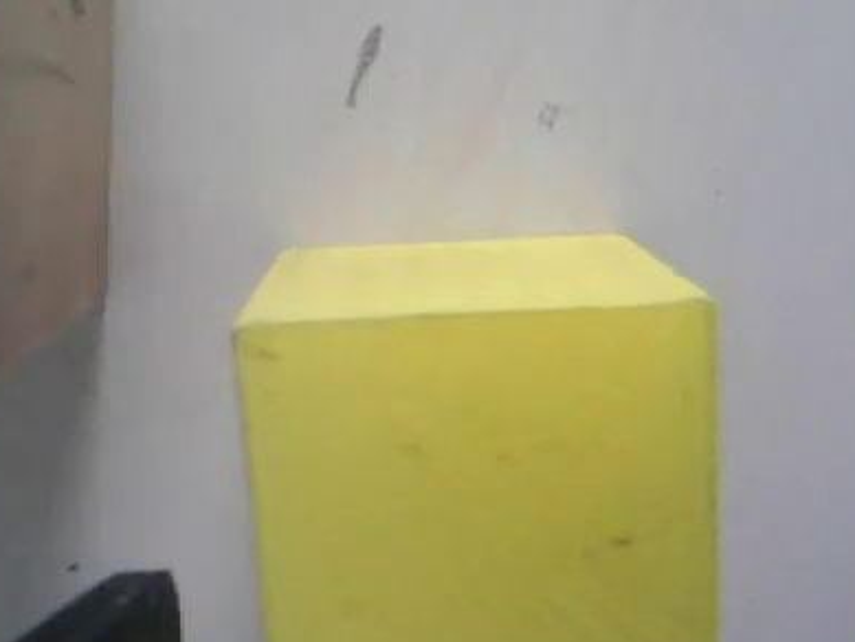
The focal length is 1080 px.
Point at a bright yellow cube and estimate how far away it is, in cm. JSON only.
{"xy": [480, 418], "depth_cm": 13.5}
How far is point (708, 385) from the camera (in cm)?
13.8
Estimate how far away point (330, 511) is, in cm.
13.5
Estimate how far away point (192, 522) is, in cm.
19.7
